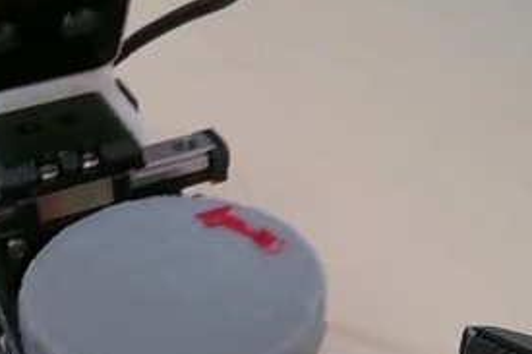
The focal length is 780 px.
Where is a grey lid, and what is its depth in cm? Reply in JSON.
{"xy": [173, 310], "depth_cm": 11.6}
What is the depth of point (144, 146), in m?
0.196
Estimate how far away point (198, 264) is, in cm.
12.4
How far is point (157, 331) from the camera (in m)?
0.113
